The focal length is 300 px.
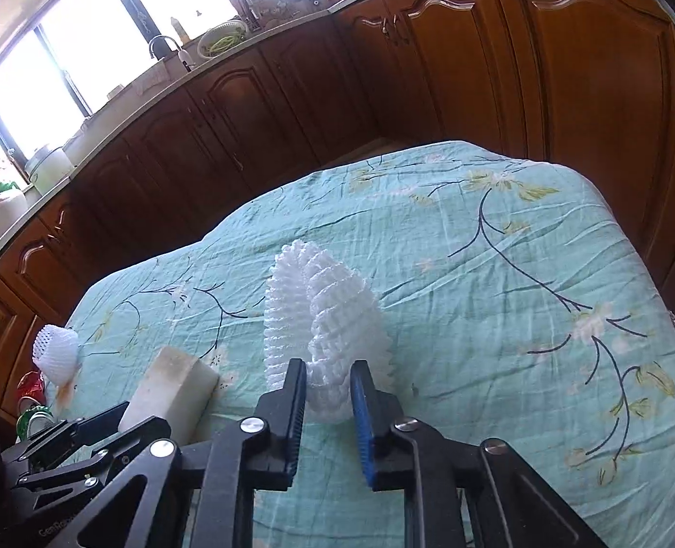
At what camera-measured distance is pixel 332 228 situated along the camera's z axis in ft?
0.82

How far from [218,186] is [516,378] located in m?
1.42

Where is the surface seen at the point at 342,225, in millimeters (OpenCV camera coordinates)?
(4, -41, 249)

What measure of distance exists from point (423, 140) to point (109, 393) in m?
1.24

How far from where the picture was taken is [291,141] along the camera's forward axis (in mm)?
1291

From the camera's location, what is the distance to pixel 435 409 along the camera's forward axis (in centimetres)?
12.3

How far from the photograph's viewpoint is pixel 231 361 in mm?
192

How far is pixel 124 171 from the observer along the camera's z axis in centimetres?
106.6

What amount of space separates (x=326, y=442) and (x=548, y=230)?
18.5 centimetres

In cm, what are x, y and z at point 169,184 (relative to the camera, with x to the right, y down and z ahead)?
(-77.7, -43.2, 119.3)

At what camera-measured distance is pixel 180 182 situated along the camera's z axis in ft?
3.97

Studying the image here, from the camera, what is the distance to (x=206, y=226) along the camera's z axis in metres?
1.38

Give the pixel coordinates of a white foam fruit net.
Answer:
(323, 326)

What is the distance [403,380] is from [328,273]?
0.07 m

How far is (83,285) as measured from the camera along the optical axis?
85.5cm

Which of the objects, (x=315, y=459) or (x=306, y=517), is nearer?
(x=306, y=517)

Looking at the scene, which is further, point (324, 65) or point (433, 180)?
point (324, 65)

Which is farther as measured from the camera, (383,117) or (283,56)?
(383,117)
